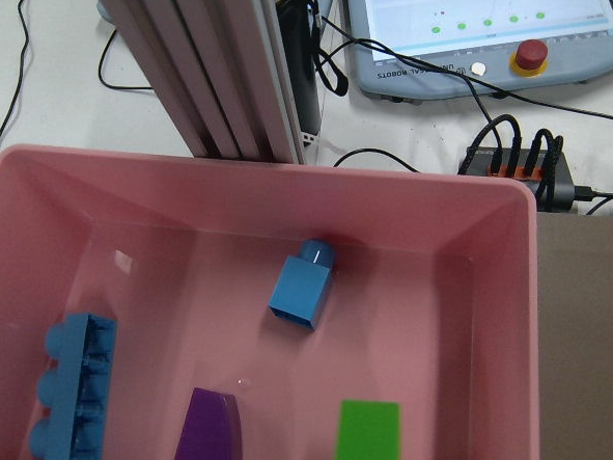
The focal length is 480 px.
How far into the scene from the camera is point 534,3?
1.762 ft

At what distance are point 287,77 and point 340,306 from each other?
168 millimetres

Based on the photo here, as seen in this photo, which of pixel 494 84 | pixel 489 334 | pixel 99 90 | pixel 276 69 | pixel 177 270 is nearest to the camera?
pixel 276 69

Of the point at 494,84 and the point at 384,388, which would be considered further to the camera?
the point at 494,84

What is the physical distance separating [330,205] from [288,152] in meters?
0.050

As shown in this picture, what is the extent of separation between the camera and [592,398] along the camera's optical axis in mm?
306

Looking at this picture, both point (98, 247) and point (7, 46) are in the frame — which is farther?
point (7, 46)

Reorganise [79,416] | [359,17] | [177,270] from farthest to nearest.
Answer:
[359,17], [177,270], [79,416]

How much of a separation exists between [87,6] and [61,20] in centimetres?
4.0

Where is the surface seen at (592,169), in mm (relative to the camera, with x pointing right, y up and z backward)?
(289, 61, -484)

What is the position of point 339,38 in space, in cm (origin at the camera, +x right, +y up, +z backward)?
(4.0, 23.2, -58.6)

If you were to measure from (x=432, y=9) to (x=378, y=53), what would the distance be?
9.0 centimetres

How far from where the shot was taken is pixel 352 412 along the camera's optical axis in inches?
8.82

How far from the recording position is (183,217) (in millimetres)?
364

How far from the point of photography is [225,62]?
0.210 m

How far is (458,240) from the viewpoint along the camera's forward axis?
0.325 metres

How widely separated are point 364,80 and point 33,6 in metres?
0.500

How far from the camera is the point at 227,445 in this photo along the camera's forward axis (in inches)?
11.37

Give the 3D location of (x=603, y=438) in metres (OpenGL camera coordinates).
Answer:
(0.185, -0.130, -0.297)

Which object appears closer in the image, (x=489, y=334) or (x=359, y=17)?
(x=489, y=334)

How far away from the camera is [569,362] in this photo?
0.316 metres

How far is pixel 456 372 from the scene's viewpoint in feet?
1.044

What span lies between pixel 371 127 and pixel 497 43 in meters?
0.161
